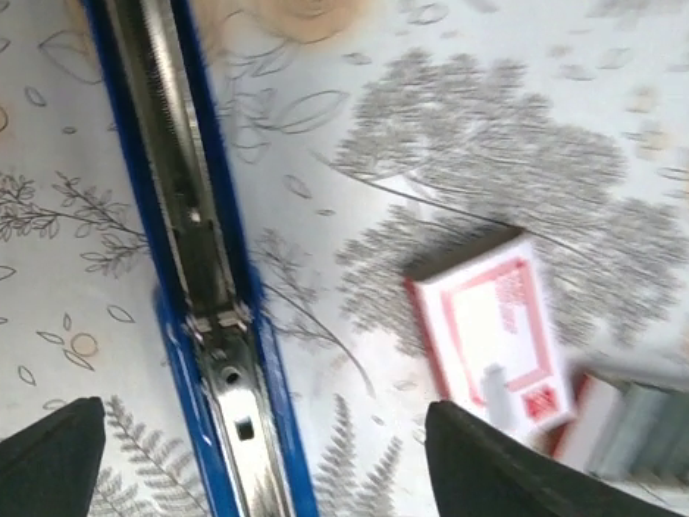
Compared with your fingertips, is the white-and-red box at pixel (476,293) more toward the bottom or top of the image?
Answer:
Top.
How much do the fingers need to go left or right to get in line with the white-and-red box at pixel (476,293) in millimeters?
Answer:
Right by 61 millimetres.
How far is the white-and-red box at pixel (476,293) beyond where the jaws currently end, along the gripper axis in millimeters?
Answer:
46 millimetres.
